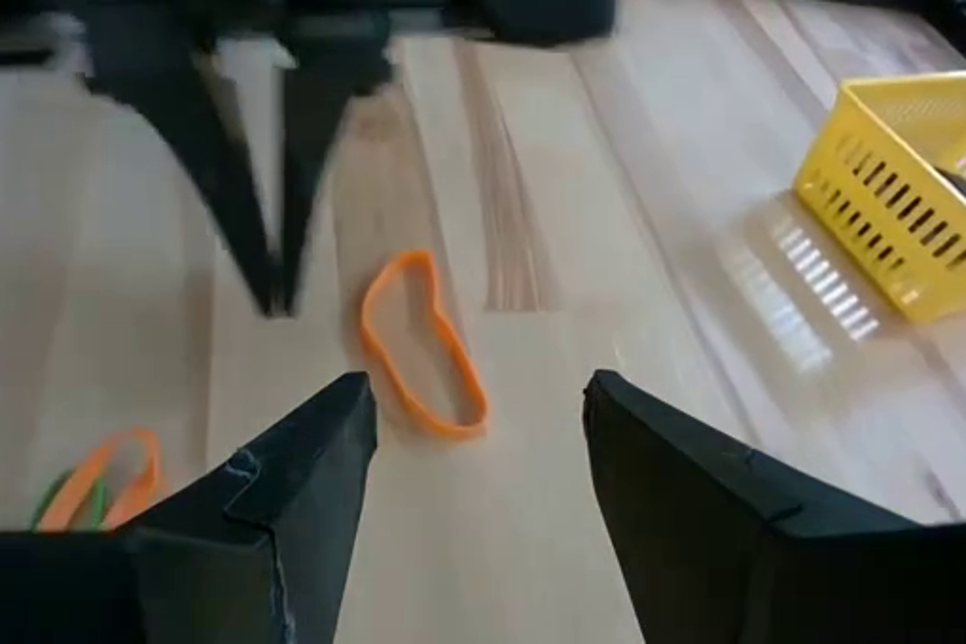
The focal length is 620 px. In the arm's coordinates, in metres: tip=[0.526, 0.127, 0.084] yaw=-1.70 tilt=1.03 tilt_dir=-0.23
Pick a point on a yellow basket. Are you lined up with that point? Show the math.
Yellow basket: pixel (953, 122)
Where the gripper would land, going straight down: (417, 549)
Gap right in the image ≈ 0.285 m
Gap up in the image ≈ 0.229 m
Image right, in the arm's axes = (cos(yaw), sin(yaw)) = (cos(-1.70), sin(-1.70)) = (-0.129, -0.992)
Image up, in the arm's axes = (-sin(yaw), cos(yaw)) = (0.992, -0.129)
Move = gap right × image right + gap up × image up = 0.285 × (-0.129, -0.992) + 0.229 × (0.992, -0.129) = (0.190, -0.312) m
New position = tip + move = (0.526, 0.127) + (0.190, -0.312) = (0.716, -0.185) m
Distance to move = √(0.190² + (-0.312)²) = 0.365 m
Lined up (within 0.02 m)? 0.365 ≥ 0.02, so no
